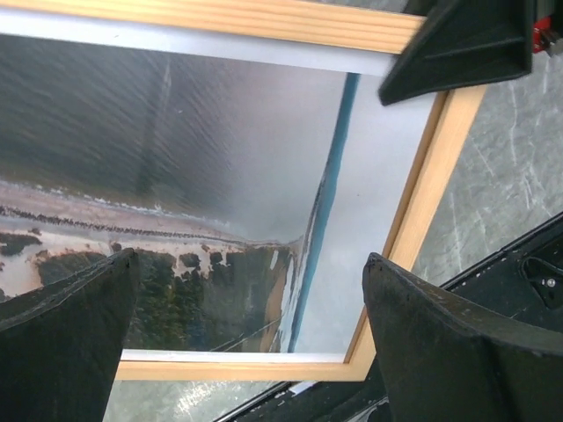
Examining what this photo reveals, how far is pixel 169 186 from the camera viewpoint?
259 mm

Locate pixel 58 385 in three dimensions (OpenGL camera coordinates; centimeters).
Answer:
(-5.4, -4.2, -8.9)

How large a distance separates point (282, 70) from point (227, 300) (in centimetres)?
18.5

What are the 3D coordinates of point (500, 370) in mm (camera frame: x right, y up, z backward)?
(36, -26, -64)

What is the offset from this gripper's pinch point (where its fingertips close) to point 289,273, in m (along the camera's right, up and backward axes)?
(0.019, -0.033, -0.162)

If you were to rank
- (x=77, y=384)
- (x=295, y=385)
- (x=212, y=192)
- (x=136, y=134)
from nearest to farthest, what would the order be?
1. (x=77, y=384)
2. (x=136, y=134)
3. (x=212, y=192)
4. (x=295, y=385)

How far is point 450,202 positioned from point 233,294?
286mm

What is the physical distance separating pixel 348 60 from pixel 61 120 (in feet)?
0.591

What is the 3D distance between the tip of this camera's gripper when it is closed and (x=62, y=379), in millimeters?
76

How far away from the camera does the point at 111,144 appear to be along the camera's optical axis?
0.239m

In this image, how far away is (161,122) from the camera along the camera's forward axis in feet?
0.779

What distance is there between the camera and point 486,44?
0.207m

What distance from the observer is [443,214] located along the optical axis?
0.447 meters

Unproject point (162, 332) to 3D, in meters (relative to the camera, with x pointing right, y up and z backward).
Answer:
(-0.101, -0.104, -0.317)

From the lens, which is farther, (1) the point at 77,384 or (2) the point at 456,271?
(2) the point at 456,271

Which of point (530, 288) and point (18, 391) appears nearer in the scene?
point (18, 391)

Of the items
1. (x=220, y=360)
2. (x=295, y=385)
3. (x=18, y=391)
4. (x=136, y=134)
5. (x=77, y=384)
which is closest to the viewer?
(x=18, y=391)

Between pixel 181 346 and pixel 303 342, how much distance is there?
0.360 ft

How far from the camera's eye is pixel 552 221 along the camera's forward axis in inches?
18.88

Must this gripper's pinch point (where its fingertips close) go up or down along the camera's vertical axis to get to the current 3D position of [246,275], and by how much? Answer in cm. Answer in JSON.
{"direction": "down", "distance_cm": 3.4}

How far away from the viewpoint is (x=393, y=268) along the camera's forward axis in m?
0.122

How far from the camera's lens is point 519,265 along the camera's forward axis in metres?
0.451

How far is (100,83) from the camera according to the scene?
219mm

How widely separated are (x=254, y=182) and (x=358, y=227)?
0.296 ft

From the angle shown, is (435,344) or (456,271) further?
(456,271)

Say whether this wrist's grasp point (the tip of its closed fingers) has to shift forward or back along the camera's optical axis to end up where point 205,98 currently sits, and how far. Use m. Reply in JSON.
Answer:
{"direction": "forward", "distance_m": 0.086}

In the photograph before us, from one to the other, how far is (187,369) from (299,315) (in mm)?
115
